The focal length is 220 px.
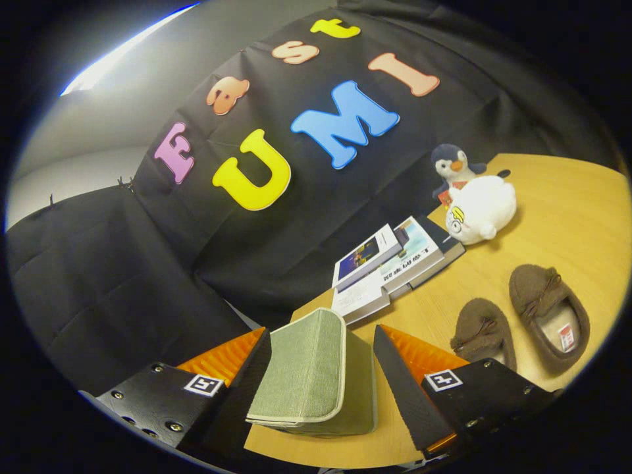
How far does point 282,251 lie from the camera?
0.942 metres

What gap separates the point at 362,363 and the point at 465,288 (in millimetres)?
265

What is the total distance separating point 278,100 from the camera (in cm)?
71.7

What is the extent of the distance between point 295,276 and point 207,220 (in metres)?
0.529

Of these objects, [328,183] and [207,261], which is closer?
[328,183]

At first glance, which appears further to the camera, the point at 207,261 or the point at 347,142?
the point at 207,261

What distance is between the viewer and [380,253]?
0.554m

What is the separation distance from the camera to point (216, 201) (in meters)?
0.917

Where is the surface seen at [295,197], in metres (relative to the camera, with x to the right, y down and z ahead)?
(-0.081, -0.184, 0.854)

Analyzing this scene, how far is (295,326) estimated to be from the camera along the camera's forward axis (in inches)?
17.09

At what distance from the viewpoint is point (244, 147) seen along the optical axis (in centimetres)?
81.3

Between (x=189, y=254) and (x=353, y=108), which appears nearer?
(x=353, y=108)

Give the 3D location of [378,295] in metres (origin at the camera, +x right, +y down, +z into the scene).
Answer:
(0.138, 0.148, 0.445)

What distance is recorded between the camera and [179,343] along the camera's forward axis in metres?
0.694

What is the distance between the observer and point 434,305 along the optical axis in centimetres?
37.3

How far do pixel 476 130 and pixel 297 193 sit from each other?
0.813 metres

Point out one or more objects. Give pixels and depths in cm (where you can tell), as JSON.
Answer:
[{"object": "wooden table", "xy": [552, 197]}, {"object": "green fabric storage box", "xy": [315, 369], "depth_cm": 25.1}]

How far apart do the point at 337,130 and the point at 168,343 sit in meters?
1.213
